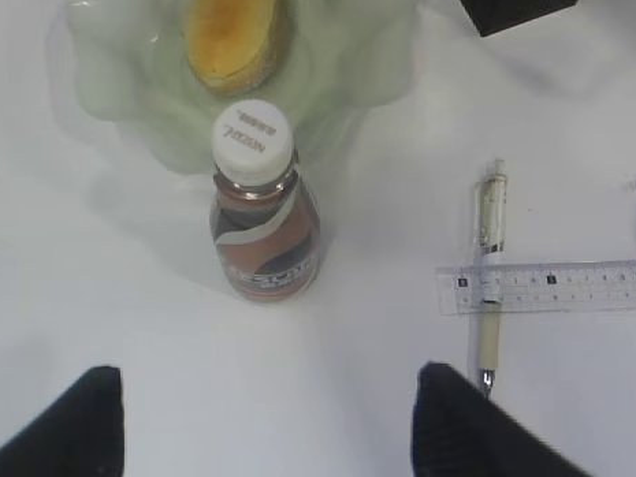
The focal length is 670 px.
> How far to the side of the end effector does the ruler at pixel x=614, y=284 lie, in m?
Maybe 0.20 m right.
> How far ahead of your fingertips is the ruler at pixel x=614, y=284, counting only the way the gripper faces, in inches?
Around 10 in forward.
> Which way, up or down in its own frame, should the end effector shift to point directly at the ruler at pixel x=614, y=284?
Go down.
